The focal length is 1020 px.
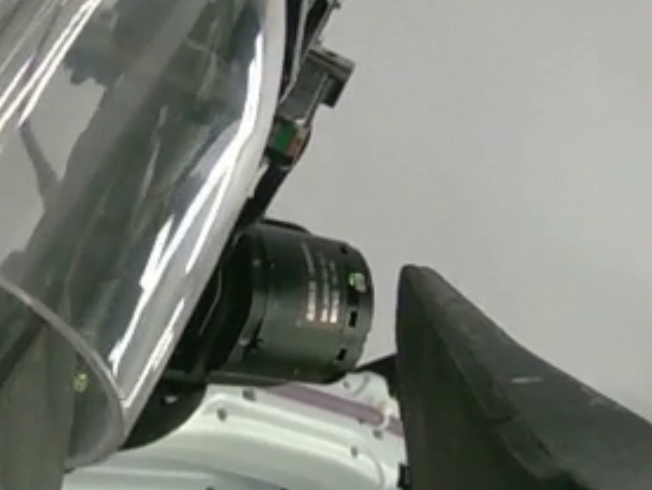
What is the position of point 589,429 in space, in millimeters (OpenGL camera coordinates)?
(23, -16, -91)

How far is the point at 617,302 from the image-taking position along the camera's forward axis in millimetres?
864

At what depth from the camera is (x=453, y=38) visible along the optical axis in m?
0.760

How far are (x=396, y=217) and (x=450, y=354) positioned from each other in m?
0.703

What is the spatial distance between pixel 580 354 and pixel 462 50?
285 mm

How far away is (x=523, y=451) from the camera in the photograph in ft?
0.279

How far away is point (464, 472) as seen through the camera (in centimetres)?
9.8

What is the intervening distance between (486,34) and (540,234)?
172mm

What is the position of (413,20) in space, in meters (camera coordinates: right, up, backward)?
(0.064, 0.168, -0.751)

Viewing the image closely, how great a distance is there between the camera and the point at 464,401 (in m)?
0.098

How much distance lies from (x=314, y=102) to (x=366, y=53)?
46.5 centimetres

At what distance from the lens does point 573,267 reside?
0.846m

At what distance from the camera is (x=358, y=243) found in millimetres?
820

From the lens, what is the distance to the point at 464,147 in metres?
0.794

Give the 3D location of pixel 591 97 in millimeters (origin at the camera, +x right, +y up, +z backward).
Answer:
(203, 114, -791)

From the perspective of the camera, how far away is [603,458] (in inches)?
3.28

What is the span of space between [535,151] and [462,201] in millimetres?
68
